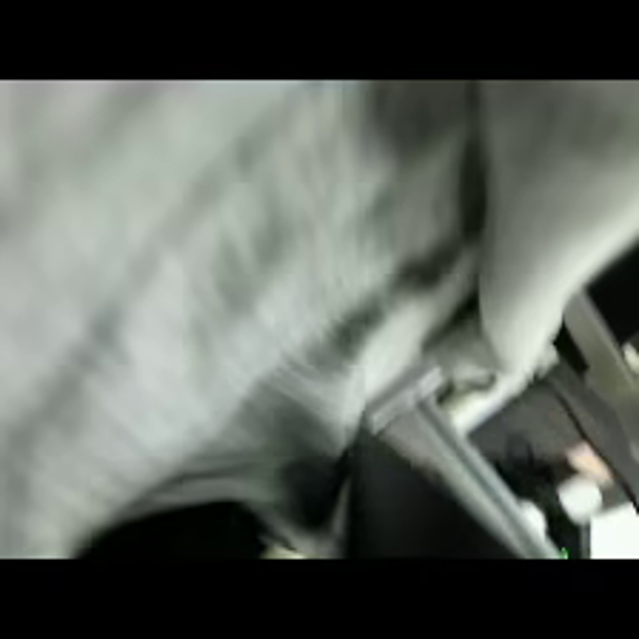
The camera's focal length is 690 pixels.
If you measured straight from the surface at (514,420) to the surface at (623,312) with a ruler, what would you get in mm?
1238

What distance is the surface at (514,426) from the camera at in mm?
1752

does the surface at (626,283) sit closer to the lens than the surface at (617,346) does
nope

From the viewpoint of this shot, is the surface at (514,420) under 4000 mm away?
yep

